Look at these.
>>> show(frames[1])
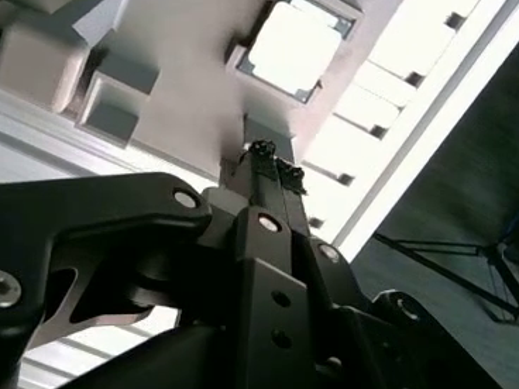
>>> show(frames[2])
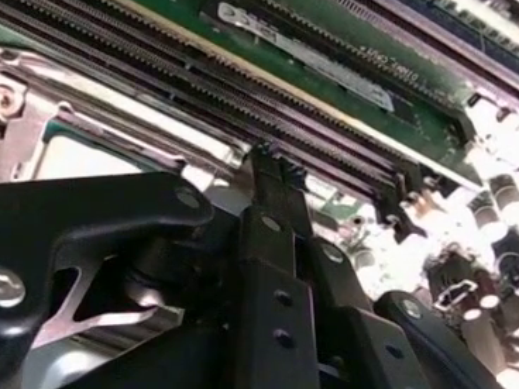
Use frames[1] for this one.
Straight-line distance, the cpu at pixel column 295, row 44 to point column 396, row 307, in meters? 0.232 m
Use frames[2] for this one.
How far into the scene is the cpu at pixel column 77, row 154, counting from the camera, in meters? 0.162 m
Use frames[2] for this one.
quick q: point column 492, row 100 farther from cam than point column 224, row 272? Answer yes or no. yes
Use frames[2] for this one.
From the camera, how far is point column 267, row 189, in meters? 0.140 m
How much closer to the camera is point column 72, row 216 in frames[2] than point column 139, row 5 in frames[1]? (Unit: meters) 0.236 m
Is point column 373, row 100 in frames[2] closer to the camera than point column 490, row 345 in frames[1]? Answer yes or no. yes
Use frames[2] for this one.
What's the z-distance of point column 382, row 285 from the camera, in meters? 0.205 m
